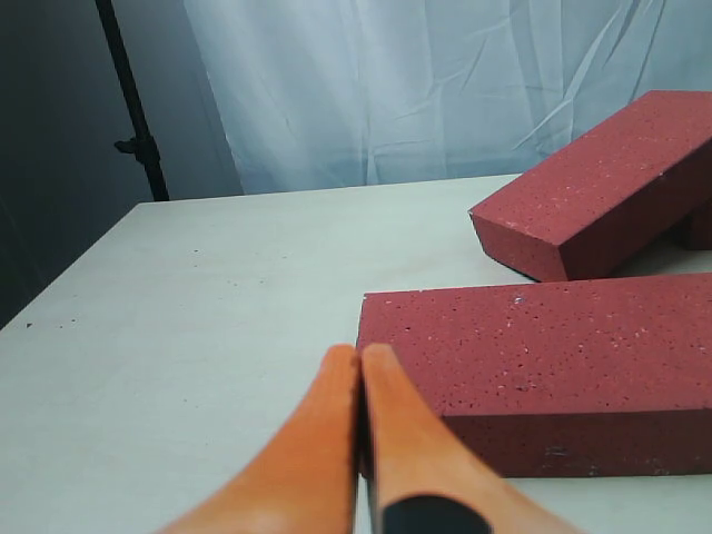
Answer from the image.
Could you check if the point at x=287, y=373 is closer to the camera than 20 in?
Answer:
Yes.
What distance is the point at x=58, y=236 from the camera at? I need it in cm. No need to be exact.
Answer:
The point at x=58, y=236 sits about 94 cm away.
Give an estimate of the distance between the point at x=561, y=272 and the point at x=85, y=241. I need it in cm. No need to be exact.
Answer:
Around 80 cm.
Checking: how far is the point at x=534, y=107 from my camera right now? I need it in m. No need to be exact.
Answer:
About 0.68 m from the camera.
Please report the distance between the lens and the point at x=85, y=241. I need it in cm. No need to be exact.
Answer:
Approximately 94 cm.
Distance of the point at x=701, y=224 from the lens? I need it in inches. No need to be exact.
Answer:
Around 18 in.
